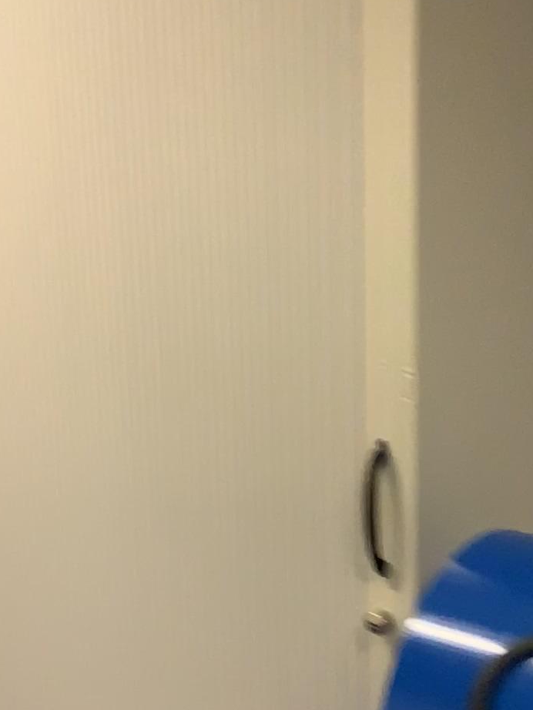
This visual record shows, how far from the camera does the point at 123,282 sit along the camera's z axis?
1.53 meters

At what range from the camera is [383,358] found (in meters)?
1.28

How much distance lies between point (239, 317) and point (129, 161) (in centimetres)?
24

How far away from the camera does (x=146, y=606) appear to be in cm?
159

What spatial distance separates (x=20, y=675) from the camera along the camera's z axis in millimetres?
1802

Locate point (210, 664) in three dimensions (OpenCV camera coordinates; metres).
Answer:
(-0.07, 0.39, 1.53)

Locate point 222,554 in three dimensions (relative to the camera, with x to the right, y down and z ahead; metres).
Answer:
(-0.05, 0.24, 1.49)

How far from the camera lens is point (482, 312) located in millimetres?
1399

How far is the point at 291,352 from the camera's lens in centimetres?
137

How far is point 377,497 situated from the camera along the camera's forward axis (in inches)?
51.5

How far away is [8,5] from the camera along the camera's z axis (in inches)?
62.7

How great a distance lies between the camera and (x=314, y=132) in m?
1.30

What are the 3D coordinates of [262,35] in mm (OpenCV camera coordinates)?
(-3, -342, 1333)
